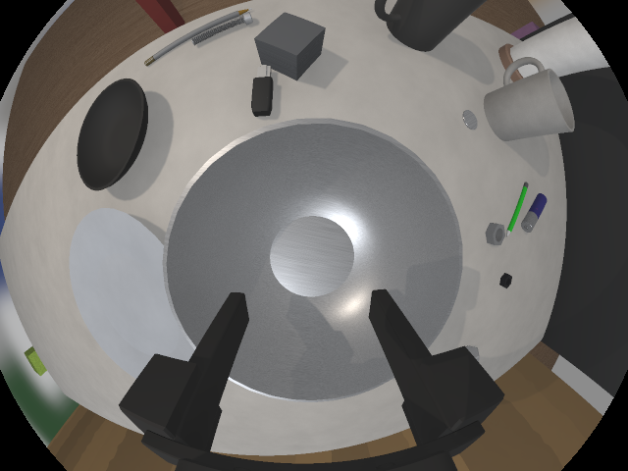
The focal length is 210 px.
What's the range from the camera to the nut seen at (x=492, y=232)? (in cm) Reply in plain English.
In camera coordinates, the nut seen at (x=492, y=232) has a depth of 18.8 cm.

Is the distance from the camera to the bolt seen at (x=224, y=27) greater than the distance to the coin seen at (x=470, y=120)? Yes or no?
no

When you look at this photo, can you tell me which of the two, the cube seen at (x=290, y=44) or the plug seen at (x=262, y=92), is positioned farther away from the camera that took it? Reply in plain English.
In terms of distance to the camera, between the cube seen at (x=290, y=44) and the plug seen at (x=262, y=92) the larger belongs to the plug.

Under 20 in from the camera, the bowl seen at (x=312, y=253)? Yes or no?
yes

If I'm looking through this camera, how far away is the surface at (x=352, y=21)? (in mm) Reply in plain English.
Looking through the camera, the surface at (x=352, y=21) is about 145 mm away.

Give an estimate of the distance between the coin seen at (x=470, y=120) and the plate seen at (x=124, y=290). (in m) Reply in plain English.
As the crow flies, the coin seen at (x=470, y=120) to the plate seen at (x=124, y=290) is 0.457 m.

